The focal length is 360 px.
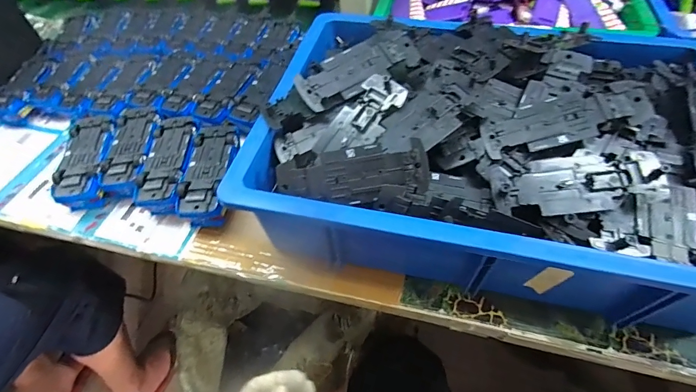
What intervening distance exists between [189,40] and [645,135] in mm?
621

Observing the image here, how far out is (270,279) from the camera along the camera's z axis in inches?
14.64

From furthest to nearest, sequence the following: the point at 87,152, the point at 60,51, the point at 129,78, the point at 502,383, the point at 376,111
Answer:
the point at 502,383 → the point at 60,51 → the point at 129,78 → the point at 87,152 → the point at 376,111

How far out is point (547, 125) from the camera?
12.43 inches

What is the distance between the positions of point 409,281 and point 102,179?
0.37 meters

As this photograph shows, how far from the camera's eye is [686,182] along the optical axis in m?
0.30

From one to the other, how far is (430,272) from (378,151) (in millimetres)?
144

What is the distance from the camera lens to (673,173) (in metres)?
0.30

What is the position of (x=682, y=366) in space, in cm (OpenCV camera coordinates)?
(28.4, 14.5, 30.8)

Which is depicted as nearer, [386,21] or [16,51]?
[386,21]

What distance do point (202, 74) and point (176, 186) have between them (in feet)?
0.70

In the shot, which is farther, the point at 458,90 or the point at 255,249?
the point at 255,249

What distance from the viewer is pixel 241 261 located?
38.7cm

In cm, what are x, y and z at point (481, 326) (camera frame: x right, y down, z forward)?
(12.4, 12.1, 33.6)

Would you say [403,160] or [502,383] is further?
[502,383]

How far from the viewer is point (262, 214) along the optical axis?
0.35 m

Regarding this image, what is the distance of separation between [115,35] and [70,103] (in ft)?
0.62

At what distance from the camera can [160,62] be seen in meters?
0.56

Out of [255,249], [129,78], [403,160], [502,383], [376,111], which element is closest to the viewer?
[403,160]

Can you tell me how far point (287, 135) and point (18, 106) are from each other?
470mm

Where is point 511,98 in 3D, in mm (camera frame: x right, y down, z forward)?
(157, -94, 348)

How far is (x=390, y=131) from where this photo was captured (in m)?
0.32

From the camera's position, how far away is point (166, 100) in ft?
1.64
